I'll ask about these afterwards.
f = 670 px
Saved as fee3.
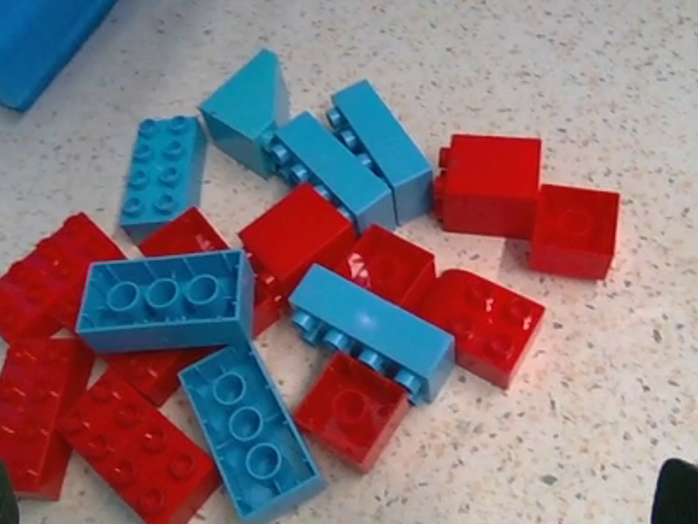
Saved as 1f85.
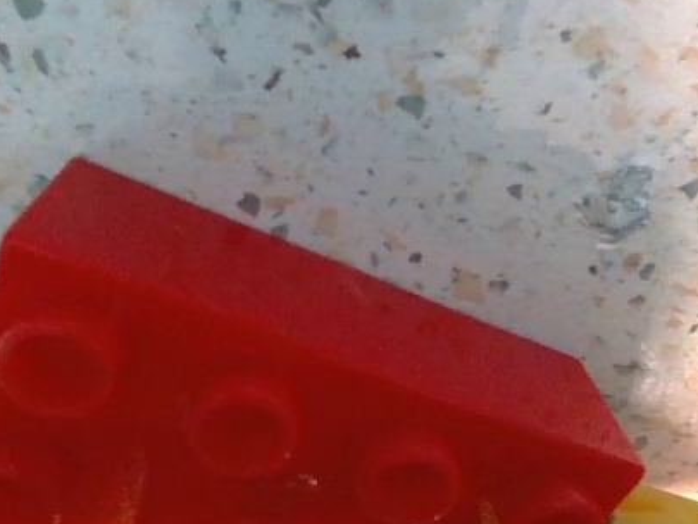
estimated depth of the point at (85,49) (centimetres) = 6.3
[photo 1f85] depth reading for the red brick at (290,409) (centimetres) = 5.8
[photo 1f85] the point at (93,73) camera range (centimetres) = 6.4
